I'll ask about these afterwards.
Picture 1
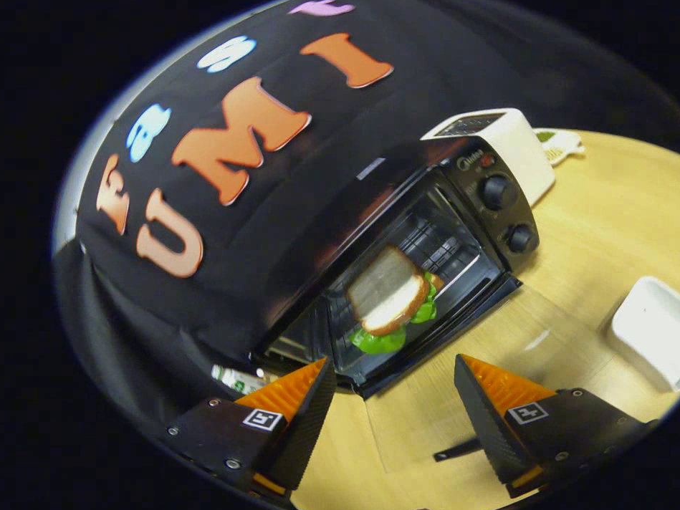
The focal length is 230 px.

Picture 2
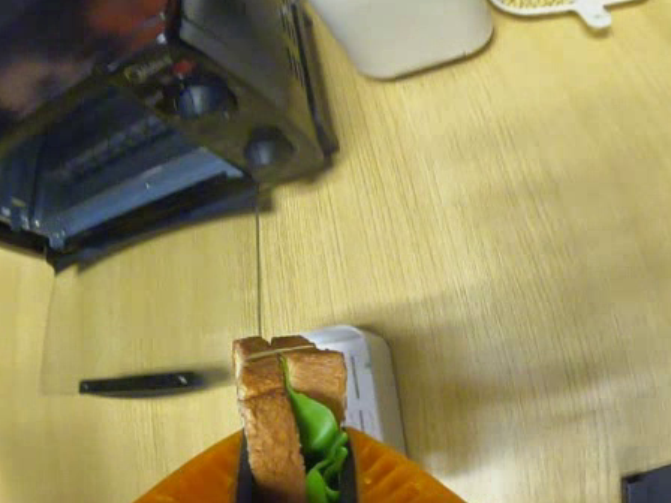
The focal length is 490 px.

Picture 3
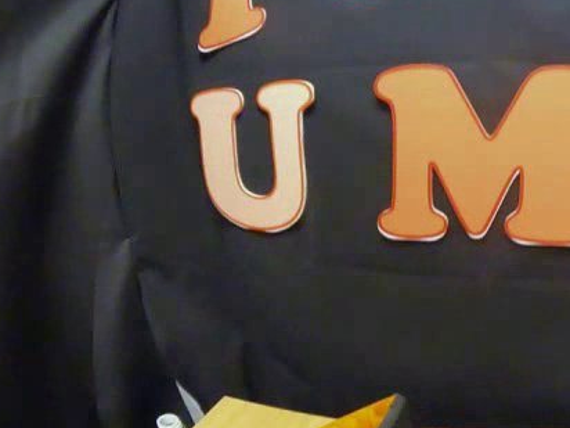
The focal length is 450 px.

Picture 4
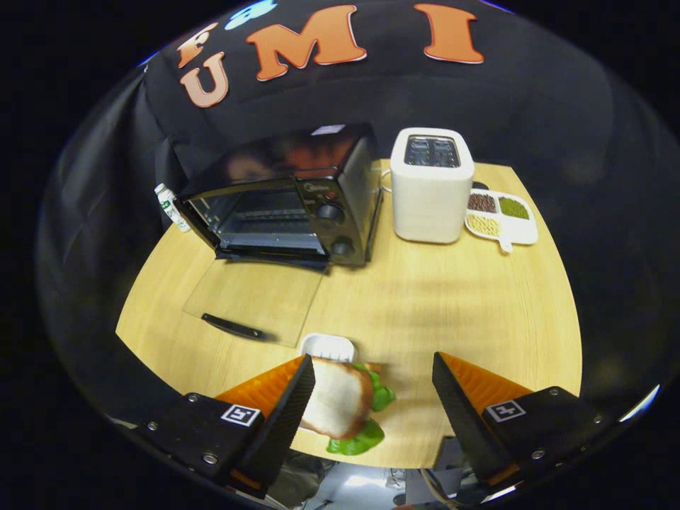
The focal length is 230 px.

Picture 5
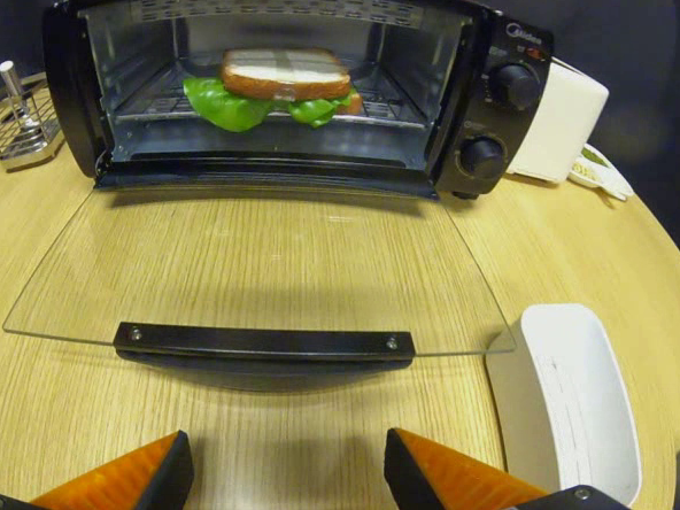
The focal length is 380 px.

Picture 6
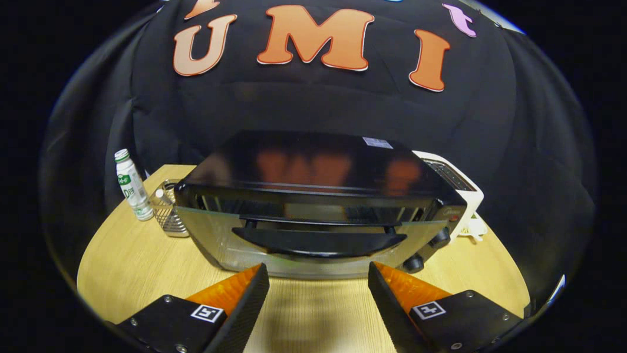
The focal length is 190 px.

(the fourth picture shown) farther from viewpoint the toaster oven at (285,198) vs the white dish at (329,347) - The toaster oven.
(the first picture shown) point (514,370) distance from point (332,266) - 8.5 in.
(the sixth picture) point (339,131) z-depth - 23.5 in.
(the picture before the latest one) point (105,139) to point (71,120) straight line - 1.3 in.
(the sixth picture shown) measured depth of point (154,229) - 11.0 in.
